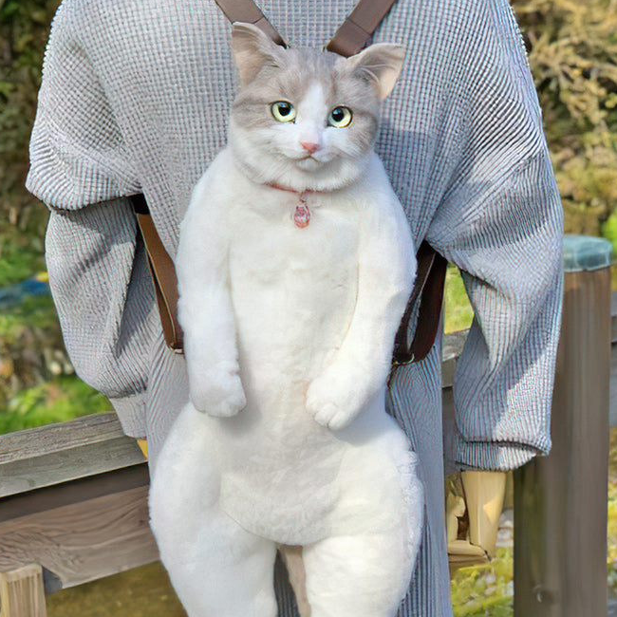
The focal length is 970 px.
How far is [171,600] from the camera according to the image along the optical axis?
3.02m

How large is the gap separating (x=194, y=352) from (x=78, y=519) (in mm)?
546

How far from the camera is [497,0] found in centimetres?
110

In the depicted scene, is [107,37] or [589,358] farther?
[589,358]

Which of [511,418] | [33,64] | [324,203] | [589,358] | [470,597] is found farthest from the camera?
[33,64]

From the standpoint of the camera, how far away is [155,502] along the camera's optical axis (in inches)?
39.7

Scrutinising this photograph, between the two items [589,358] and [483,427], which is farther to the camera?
[589,358]

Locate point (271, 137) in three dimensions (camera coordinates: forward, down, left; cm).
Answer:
(88, -16, 3)

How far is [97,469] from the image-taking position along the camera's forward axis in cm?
135

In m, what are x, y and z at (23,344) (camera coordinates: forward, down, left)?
(4.13, 0.15, 1.21)

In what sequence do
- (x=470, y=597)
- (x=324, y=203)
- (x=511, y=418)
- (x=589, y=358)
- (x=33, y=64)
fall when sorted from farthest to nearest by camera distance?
1. (x=33, y=64)
2. (x=470, y=597)
3. (x=589, y=358)
4. (x=511, y=418)
5. (x=324, y=203)

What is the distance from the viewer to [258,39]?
2.91ft

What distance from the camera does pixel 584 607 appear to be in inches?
73.6

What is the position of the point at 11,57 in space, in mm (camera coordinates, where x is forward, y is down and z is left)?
(4423, -1147, 1355)

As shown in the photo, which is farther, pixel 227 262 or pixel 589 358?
pixel 589 358

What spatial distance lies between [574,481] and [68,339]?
103 cm

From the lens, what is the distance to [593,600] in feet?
6.16

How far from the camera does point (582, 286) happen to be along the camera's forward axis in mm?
1759

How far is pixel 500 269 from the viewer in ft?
3.78

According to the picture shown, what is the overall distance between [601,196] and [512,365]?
13.8ft

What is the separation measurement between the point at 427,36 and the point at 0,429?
315 cm

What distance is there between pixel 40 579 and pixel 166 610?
5.88ft

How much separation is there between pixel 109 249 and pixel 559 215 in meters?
0.54
